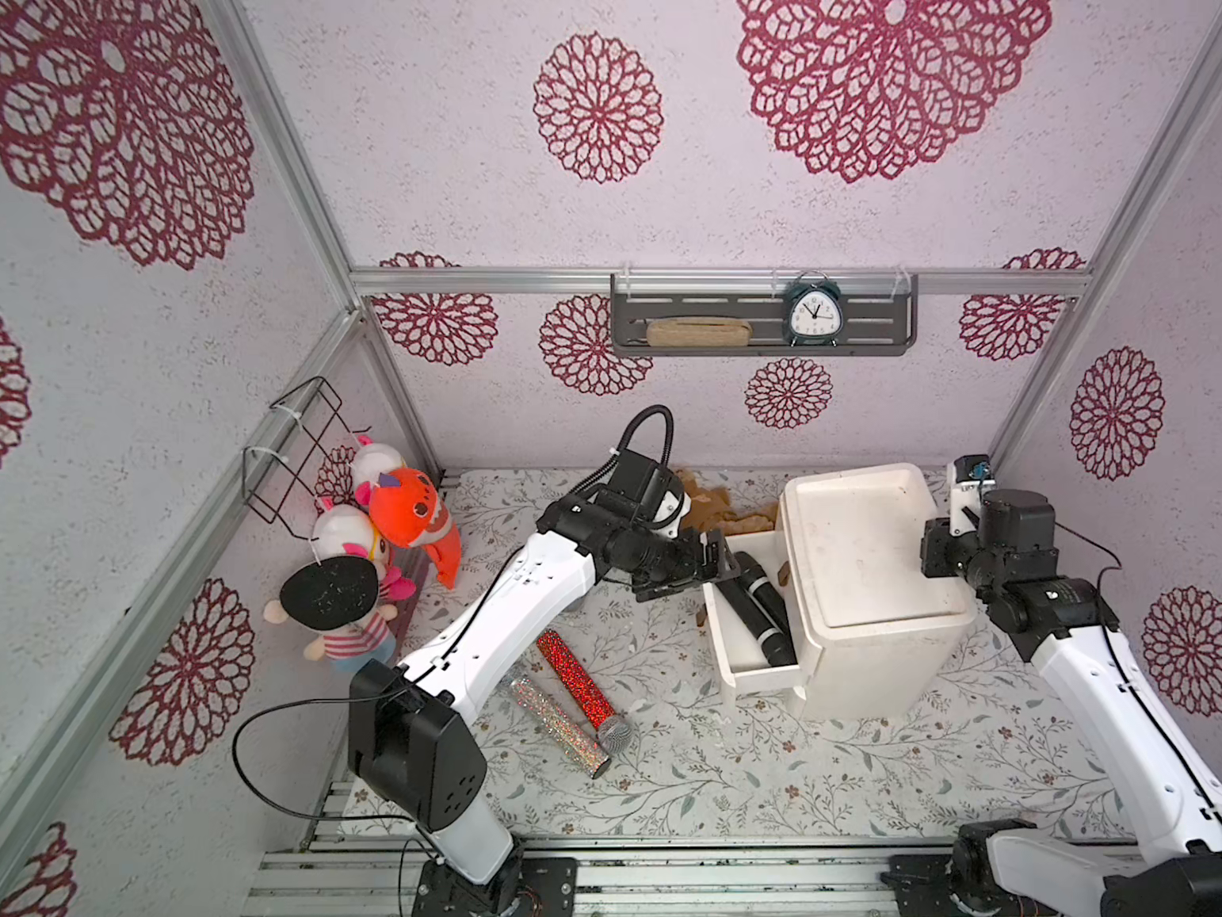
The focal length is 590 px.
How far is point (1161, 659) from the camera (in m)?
0.853
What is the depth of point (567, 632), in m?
1.004
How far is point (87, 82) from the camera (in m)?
0.550
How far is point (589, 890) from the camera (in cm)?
76.3
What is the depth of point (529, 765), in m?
0.860
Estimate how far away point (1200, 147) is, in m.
0.778
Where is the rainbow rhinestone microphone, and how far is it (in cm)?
(564, 731), 85.6 cm
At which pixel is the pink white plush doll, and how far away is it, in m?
(353, 530), 0.870 m
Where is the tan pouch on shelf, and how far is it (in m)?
(659, 332), 0.904 m
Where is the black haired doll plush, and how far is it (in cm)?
(338, 596), 78.3 cm
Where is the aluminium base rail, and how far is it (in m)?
(629, 893), 0.764 m
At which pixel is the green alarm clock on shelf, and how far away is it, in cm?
(814, 310), 91.8 cm
